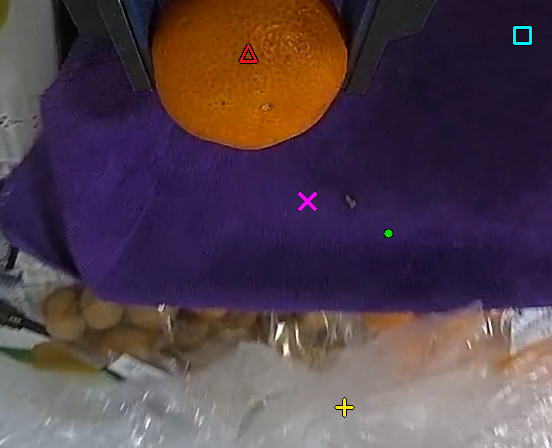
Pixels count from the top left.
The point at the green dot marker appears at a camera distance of 242 millimetres.
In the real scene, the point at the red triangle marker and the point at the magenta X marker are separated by 137 millimetres, point to point.
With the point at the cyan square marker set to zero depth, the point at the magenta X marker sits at 48 millimetres.
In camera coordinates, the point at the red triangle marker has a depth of 93 millimetres.
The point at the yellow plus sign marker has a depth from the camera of 242 millimetres.
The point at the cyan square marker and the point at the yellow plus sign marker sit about 186 millimetres from each other.
